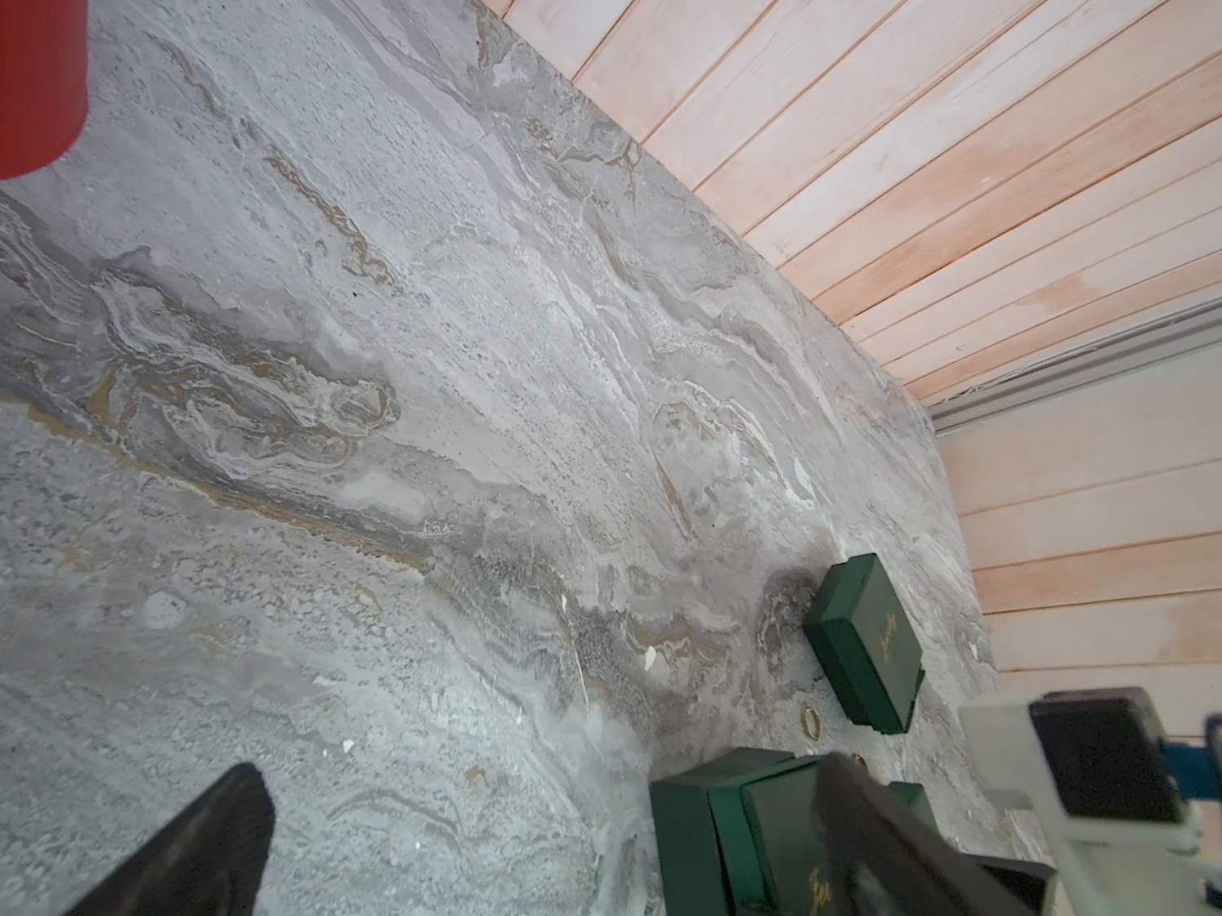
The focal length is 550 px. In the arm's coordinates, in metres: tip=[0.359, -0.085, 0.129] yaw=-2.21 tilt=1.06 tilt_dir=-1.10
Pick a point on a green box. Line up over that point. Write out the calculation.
Green box: at (857, 621)
Spot straight below the gripper: (323, 764)
Error right in the picture ≈ 0.325 m
Error up in the picture ≈ 0.071 m
Picture right, in the arm's axes = (cos(yaw), sin(yaw)) = (cos(-2.21), sin(-2.21)) = (-0.597, -0.803)
Picture up, in the arm's axes = (-sin(yaw), cos(yaw)) = (0.803, -0.597)
Move = error right × picture right + error up × picture up = 0.325 × (-0.597, -0.803) + 0.071 × (0.803, -0.597) = (-0.137, -0.303) m
Target = tip + move = (0.359, -0.085) + (-0.137, -0.303) = (0.222, -0.388) m
Length of the move = √((-0.137)² + (-0.303)²) = 0.333 m
Lined up to begin with (within 0.02 m)? 0.333 ≥ 0.02, so no
